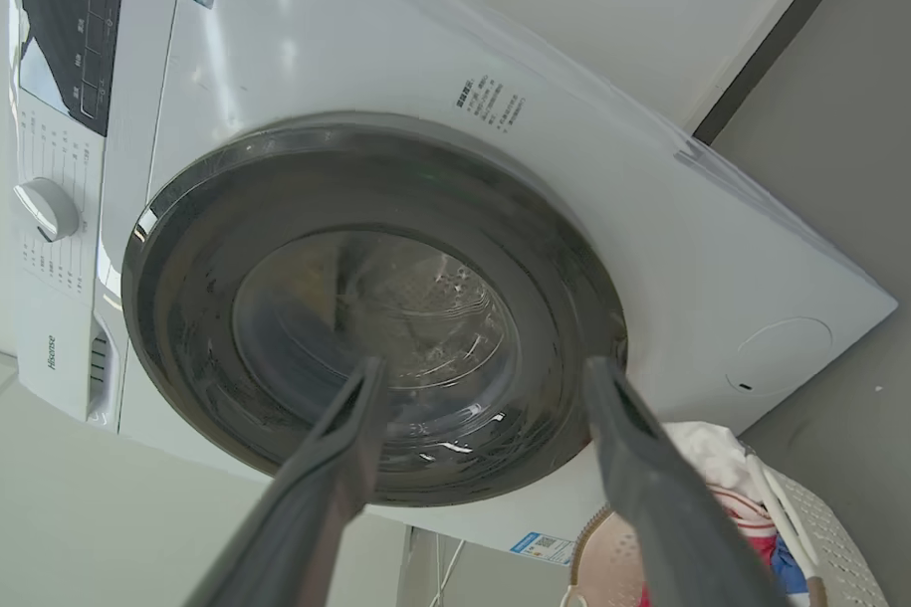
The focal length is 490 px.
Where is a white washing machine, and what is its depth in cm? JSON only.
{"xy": [339, 179], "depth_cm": 36.4}
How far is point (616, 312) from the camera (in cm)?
42.7
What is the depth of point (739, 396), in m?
0.570
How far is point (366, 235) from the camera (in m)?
0.437
